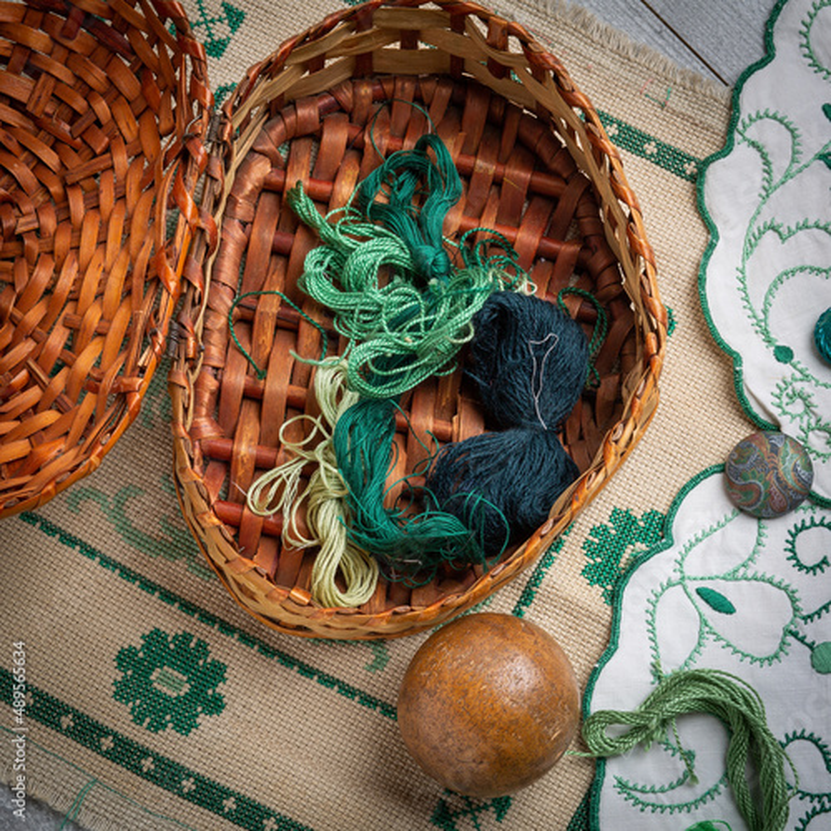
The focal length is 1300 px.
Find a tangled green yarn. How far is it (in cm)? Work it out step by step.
Location: (403, 271)
Opposite edges: (396, 398), (403, 152)
Apparent size = sqrt((403 - 396)^2 + (398 - 152)^2) = 246 px
True size ≈ 10.4 cm
Distance = focal length * true size / apparent size = 1300 * 10.4 / 246 = 55.0 cm
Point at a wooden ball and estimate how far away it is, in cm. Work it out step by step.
Location: (489, 705)
Opposite edges: (437, 780), (540, 629)
Apparent size = sqrt((540 - 437)^2 + (780 - 629)^2) = 183 px
True size ≈ 6.9 cm
Distance = focal length * true size / apparent size = 1300 * 6.9 / 183 = 49.0 cm
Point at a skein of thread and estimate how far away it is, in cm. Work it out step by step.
Location: (524, 416)
Opposite edges: (487, 552), (540, 299)
Apparent size = sqrt((540 - 487)^2 + (552 - 299)^2) = 258 px
True size ≈ 10.5 cm
Distance = focal length * true size / apparent size = 1300 * 10.5 / 258 = 52.9 cm
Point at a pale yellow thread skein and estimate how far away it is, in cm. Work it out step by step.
Location: (319, 499)
Opposite edges: (318, 366), (331, 605)
Apparent size = sqrt((331 - 318)^2 + (605 - 366)^2) = 239 px
True size ≈ 10.0 cm
Distance = focal length * true size / apparent size = 1300 * 10.0 / 239 = 54.4 cm
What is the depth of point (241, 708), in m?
0.558
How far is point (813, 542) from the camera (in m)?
0.569
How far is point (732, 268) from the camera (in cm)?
58.3
